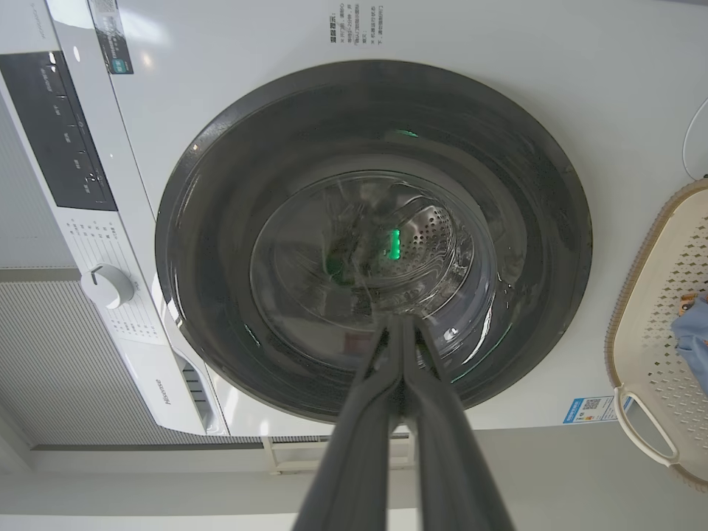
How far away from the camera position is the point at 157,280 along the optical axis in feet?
1.469

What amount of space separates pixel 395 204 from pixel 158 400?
462mm

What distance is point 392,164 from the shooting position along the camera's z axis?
1.153 feet

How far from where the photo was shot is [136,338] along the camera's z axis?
50.3 cm

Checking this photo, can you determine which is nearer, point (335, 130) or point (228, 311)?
point (335, 130)

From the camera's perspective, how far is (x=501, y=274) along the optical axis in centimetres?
40.6

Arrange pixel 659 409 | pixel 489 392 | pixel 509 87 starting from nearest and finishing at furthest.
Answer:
1. pixel 509 87
2. pixel 659 409
3. pixel 489 392

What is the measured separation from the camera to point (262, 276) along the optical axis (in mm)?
439

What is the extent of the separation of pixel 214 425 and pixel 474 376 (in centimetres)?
40.9

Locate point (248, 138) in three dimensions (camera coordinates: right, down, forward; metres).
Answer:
(-0.087, -0.105, 0.311)

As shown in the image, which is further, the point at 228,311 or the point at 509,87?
the point at 228,311

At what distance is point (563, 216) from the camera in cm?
33.8

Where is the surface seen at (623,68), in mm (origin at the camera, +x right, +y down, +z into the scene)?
(243, -180, 302)

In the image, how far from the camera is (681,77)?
302 millimetres

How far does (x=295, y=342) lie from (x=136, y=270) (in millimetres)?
204

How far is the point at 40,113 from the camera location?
14.10 inches

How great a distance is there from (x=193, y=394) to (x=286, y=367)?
17.0 cm

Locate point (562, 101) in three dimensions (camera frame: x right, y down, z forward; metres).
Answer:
(0.194, -0.153, 0.320)

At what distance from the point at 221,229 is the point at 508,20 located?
1.052 ft

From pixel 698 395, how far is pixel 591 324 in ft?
0.448

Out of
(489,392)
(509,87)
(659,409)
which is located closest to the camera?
(509,87)

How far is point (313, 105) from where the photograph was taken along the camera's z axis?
0.299 metres
